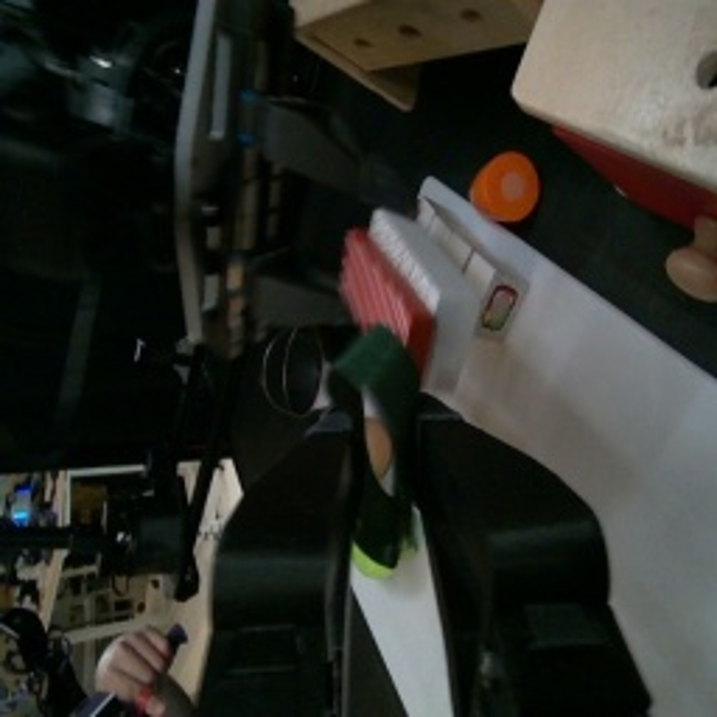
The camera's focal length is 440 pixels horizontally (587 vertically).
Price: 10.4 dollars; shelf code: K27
Find the depth of the surface at (295, 390). Measure in cm.
54.0 centimeters
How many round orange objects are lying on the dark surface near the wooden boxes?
There is one round orange object.
The orange disc seen at (505, 189) is how far from the surface at (144, 357) in cm?
74.4 centimeters
What's nearer the camera in this picture, the surface at (555, 667) or the surface at (659, 673)?
the surface at (555, 667)
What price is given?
The price given is 10.4 dollars.
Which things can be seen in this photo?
In view are a black gripper, a dark green loop, a red ridged object, a white ridged object, a round orange object, wooden boxes and a person's hand.
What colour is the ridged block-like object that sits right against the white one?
The ridged object is red.
Which has the larger depth value, the orange disc seen at (505, 189) or the surface at (127, 614)?
the surface at (127, 614)
